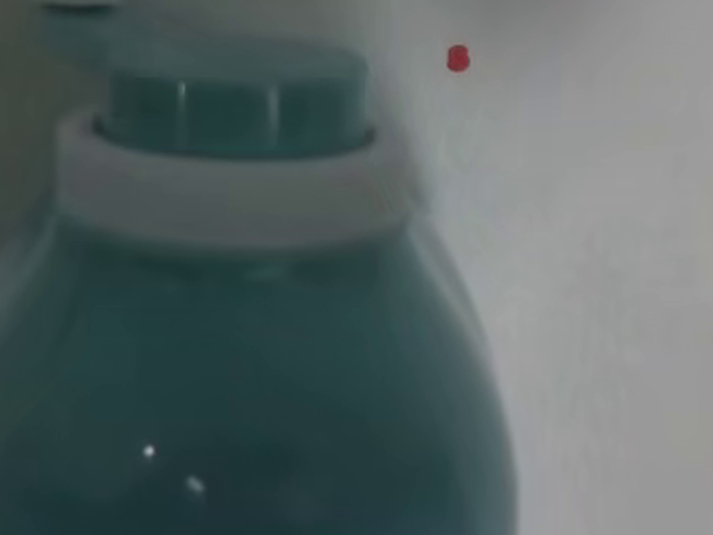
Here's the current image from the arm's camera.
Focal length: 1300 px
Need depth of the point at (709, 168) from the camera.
206 mm
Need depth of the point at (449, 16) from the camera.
194 mm
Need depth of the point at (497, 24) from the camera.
196 mm
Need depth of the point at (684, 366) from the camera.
216 mm
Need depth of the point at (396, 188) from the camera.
200 mm
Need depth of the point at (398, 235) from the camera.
200 mm
